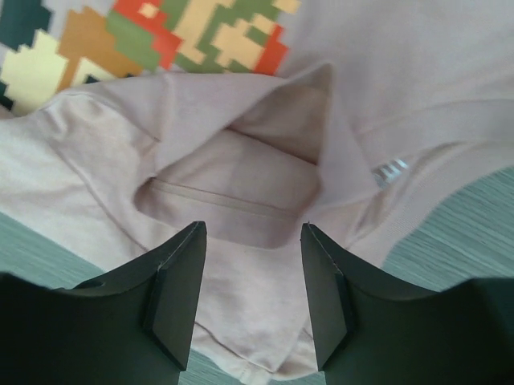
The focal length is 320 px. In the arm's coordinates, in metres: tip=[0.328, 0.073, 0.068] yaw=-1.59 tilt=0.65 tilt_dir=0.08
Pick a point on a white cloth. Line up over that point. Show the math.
White cloth: at (120, 162)
Going straight down, the gripper lands at: (258, 209)
Error right in the picture ≈ -0.086 m
Error up in the picture ≈ 0.024 m
Picture right, in the arm's axes = (cos(yaw), sin(yaw)) = (cos(-1.59), sin(-1.59)) = (-0.019, -1.000)
Picture up, in the arm's axes = (-sin(yaw), cos(yaw)) = (1.000, -0.019)
Move = error right · picture right + error up · picture up = -0.086 · (-0.019, -1.000) + 0.024 · (1.000, -0.019) = (0.026, 0.086) m
Goal = tip + move = (0.328, 0.073) + (0.026, 0.086) = (0.354, 0.159) m
Distance to move = √(0.026² + 0.086²) = 0.090 m
Lined up already (within 0.02 m)? 0.090 ≥ 0.02, so no
